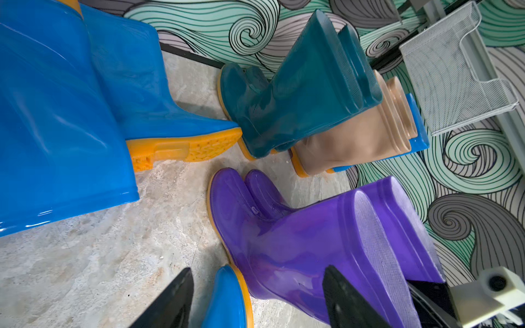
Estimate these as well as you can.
(1) what's the in-plane offset to the dark teal boot @ (312, 96) from the tool tip's line
Solution: right: 9.1 centimetres / up: 4.8 centimetres
(2) what's the in-plane offset to the blue boot @ (165, 132) from the tool tip's line
Solution: left: 15.1 centimetres / up: 0.1 centimetres
(3) the depth at the blue boot @ (165, 132)?
Solution: about 29.5 centimetres
(4) Give me the depth of the dark teal boot @ (312, 96).
Solution: about 31.2 centimetres
